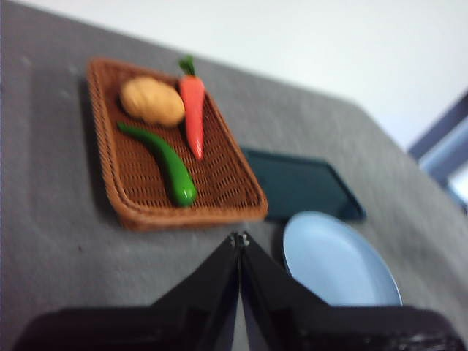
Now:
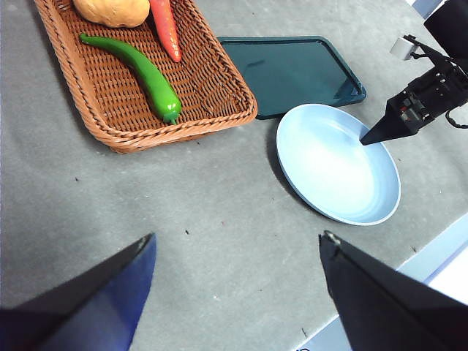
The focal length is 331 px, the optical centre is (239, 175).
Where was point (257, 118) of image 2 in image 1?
[263, 220]
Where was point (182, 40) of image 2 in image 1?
[206, 142]
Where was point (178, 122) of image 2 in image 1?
[191, 208]
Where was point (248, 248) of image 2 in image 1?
out of view
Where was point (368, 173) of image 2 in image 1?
[371, 294]
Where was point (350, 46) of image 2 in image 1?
[352, 174]
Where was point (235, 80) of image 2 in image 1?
[249, 179]
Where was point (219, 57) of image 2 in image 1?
[237, 159]
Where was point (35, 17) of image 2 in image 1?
[83, 103]
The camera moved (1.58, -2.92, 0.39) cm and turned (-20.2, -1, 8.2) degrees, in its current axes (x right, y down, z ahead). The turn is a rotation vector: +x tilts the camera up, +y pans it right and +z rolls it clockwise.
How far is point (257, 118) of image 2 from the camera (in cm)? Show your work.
Match in image 1: (263, 220)
Lens distortion: small
Without the rotation = (263, 220) rotated by (20.2, 1, -8.2) degrees = (267, 98)
Disparity in y = 98 - 118 = -20 px
Pixels from centre = 98 - 175 = -77 px
Depth = (focal length · move down - pixels from centre · move ahead) / disparity = (331 · (-2.92) - (-77) · 0.39) / (-20) = (-966.52 - (-30.03)) / (-20) = -936.49 / (-20) = 46.8 cm
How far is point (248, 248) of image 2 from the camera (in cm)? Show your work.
Match in image 1: out of view, so can't triangulate
Depth ≈ 36.7 cm
